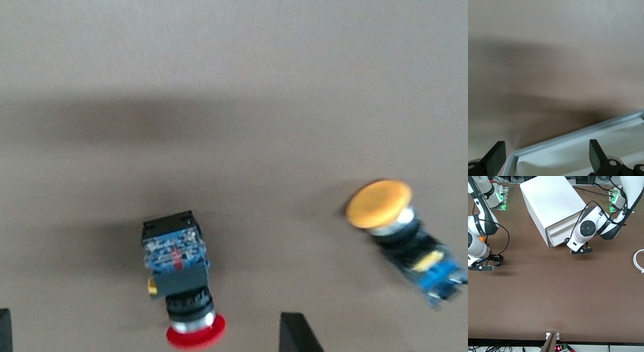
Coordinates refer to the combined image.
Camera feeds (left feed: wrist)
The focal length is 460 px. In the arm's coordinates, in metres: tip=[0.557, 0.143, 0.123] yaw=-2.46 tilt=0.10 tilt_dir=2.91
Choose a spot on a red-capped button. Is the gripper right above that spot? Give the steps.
Red-capped button: pixel (180, 280)
Spot straight below the gripper: (148, 212)
Gap right in the image ≈ 0.019 m
Gap up in the image ≈ -0.034 m
Image right, in the arm's axes = (cos(yaw), sin(yaw)) = (cos(-2.46), sin(-2.46)) = (-0.777, -0.630)
Image up, in the arm's axes = (-sin(yaw), cos(yaw)) = (0.630, -0.777)
Move = gap right × image right + gap up × image up = 0.019 × (-0.777, -0.630) + (-0.034) × (0.630, -0.777) = (-0.036, 0.014) m
Target = tip + move = (0.557, 0.143) + (-0.036, 0.014) = (0.521, 0.157) m
Distance to move = √((-0.036)² + 0.014²) = 0.039 m
Lined up (within 0.02 m)? 0.039 ≥ 0.02, so no
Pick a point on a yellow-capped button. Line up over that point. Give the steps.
Yellow-capped button: pixel (402, 236)
Spot straight below the gripper: (148, 212)
Gap right in the image ≈ 0.152 m
Gap up in the image ≈ -0.010 m
Image right, in the arm's axes = (cos(yaw), sin(yaw)) = (cos(-2.46), sin(-2.46)) = (-0.777, -0.630)
Image up, in the arm's axes = (-sin(yaw), cos(yaw)) = (0.630, -0.777)
Move = gap right × image right + gap up × image up = 0.152 × (-0.777, -0.630) + (-0.010) × (0.630, -0.777) = (-0.124, -0.088) m
Target = tip + move = (0.557, 0.143) + (-0.124, -0.088) = (0.433, 0.055) m
Distance to move = √((-0.124)² + (-0.088)²) = 0.152 m
Lined up already (within 0.02 m)? 0.152 ≥ 0.02, so no
